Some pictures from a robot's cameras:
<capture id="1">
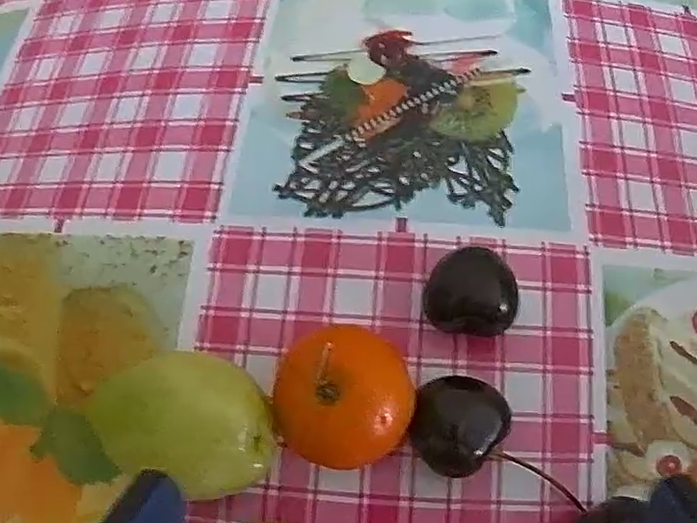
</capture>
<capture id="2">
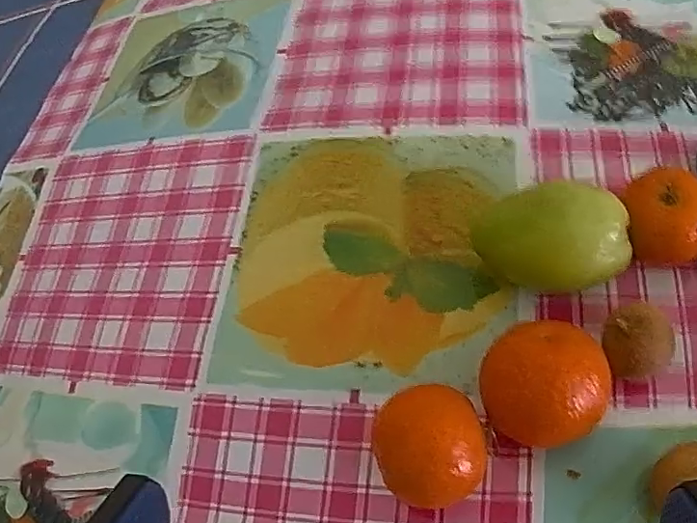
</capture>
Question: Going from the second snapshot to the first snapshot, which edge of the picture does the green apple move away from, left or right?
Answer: right

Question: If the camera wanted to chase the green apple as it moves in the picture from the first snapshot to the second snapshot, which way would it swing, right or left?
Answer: right

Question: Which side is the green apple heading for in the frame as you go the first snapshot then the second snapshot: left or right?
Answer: right

